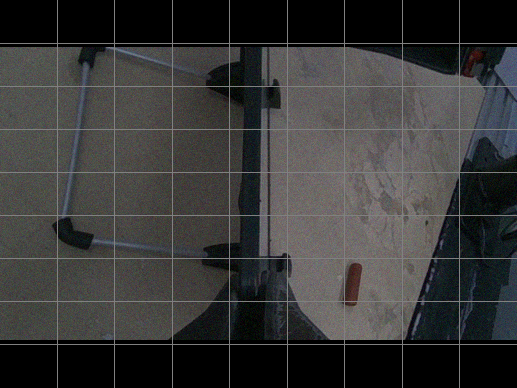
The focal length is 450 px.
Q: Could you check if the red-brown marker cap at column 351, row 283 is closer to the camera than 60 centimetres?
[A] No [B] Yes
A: B
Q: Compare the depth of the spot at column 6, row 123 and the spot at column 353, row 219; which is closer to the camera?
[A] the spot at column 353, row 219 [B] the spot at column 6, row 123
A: B
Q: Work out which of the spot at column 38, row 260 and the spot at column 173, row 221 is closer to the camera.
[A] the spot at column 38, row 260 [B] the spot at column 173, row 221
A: A
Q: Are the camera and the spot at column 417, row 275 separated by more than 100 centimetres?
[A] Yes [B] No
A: B
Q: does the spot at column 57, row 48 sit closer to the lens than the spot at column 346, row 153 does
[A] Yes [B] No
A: A
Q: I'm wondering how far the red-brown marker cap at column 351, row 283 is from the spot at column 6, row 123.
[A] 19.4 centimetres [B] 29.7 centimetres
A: B
